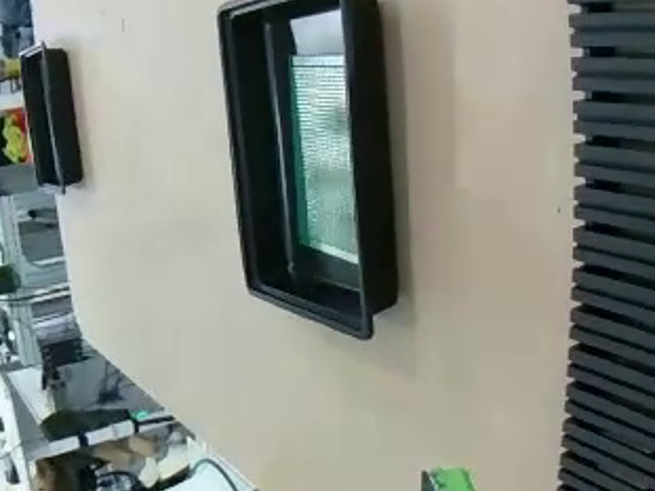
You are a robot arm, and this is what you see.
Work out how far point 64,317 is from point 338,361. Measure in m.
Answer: Approximately 2.427 m.
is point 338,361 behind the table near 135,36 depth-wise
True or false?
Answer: False.
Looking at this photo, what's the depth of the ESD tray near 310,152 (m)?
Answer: Approximately 0.464 m.
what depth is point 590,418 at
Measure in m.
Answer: Approximately 0.286 m.
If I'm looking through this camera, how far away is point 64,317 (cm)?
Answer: Approximately 269.5 cm.
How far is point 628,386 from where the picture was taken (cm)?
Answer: Approximately 27.1 cm.
